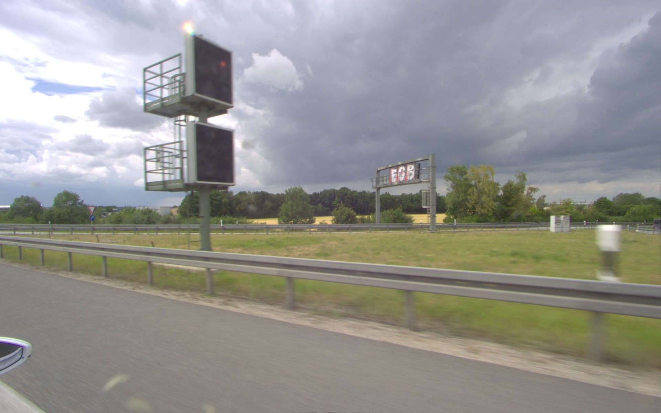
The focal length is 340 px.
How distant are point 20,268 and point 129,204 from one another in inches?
1651

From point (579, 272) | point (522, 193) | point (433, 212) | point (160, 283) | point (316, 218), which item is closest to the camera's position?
point (160, 283)

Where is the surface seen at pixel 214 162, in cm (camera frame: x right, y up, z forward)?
(-326, 137, 951)

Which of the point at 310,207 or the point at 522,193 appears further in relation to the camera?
the point at 522,193

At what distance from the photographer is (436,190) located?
33664 mm

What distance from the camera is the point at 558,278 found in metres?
8.52

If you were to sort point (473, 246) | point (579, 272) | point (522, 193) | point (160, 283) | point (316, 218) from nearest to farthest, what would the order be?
point (160, 283) → point (579, 272) → point (473, 246) → point (316, 218) → point (522, 193)

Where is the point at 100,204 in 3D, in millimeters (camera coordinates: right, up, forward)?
(-29244, 1050, 42898)

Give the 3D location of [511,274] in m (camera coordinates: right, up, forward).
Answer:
(5.04, -1.65, 9.44)

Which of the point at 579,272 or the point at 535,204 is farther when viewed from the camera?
the point at 535,204

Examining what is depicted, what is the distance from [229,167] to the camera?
9970mm

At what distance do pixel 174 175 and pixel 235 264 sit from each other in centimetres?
623

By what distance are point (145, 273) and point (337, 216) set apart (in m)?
35.9

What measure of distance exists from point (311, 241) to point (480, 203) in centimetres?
4296

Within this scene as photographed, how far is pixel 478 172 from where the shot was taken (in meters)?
55.7

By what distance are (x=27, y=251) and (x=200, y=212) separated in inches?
375

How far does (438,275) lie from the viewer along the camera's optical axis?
888 centimetres

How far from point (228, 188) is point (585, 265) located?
11.2 metres

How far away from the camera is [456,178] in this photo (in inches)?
2262

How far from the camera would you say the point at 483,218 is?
173ft

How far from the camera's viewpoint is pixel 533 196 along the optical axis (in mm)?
69504

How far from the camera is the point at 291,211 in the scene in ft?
157

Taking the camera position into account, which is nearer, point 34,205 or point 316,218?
point 316,218
